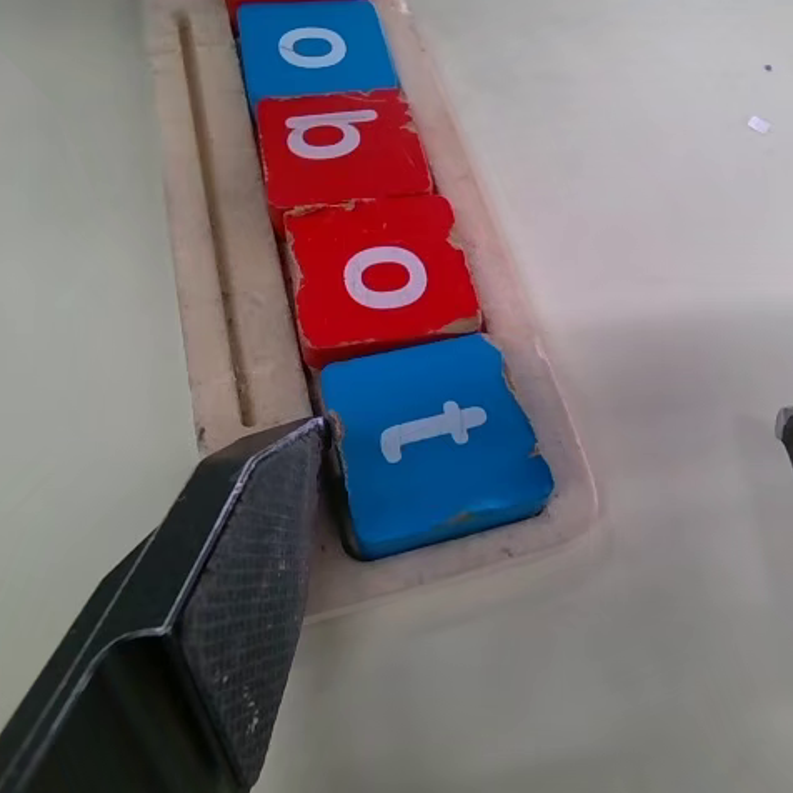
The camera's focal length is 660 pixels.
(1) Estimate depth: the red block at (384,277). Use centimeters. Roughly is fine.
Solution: I'd estimate 12 cm.
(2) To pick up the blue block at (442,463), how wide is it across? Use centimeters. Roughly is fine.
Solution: Roughly 3 cm.
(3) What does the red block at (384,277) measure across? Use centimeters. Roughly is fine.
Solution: Around 3 cm, I'd say.
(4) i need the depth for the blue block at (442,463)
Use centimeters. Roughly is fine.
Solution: Approximately 10 cm.
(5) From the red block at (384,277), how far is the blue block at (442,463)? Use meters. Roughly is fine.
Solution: It comes to 0.04 m.
